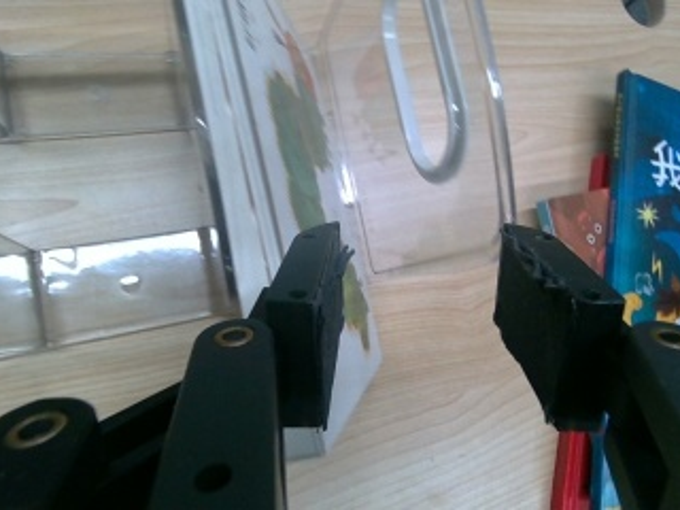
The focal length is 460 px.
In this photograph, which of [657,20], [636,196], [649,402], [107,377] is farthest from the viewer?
[657,20]

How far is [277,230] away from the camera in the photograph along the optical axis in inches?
5.76

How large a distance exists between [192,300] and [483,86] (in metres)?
0.18

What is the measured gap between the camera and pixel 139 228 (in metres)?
0.24

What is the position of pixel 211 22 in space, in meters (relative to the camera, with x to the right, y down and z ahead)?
(-0.038, -0.069, 0.139)

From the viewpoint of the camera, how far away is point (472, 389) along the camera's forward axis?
0.911ft

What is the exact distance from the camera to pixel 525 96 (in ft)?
1.03

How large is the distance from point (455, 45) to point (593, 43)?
26.9 cm

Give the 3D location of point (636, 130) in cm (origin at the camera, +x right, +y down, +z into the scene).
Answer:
(20.3, -8.5, 29.9)

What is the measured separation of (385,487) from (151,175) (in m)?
0.21

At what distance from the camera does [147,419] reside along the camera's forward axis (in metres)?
0.07

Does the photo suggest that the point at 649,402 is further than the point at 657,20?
No

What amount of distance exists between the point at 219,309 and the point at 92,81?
0.13 metres

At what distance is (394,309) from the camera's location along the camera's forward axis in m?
0.27

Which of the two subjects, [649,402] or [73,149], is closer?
[649,402]

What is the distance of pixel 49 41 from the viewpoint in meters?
0.24

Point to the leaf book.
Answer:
[287,137]

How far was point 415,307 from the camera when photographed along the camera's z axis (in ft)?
0.90
